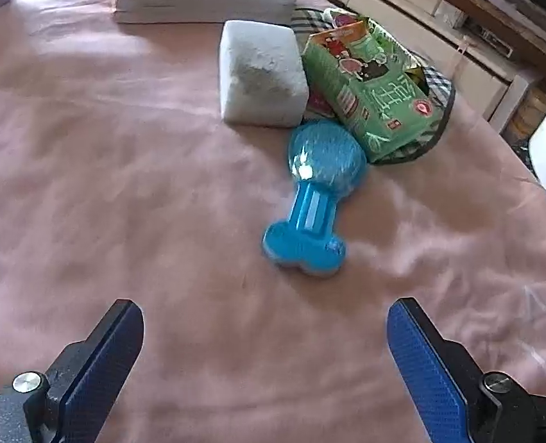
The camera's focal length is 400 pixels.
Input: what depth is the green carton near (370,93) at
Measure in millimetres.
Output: Around 219 millimetres.
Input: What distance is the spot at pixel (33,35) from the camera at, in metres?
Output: It's about 0.238 metres away.
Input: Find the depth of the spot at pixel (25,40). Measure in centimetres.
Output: It's 23.3 centimetres away.
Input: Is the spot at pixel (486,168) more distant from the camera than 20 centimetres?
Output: Yes
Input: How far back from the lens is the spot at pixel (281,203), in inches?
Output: It's 7.7 inches away.
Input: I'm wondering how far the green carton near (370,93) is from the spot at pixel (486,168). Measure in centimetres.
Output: That's roughly 11.3 centimetres.
